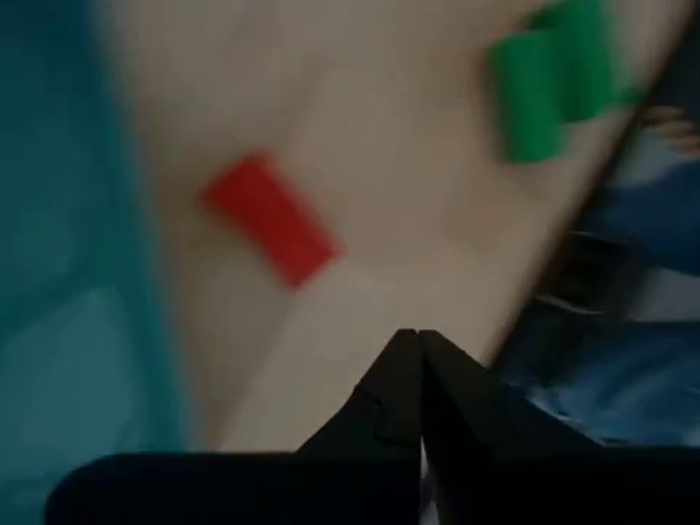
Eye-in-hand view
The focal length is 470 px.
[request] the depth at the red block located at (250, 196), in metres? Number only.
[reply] 0.202
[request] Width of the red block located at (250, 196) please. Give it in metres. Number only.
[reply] 0.027
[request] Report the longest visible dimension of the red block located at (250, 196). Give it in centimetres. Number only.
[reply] 5.7
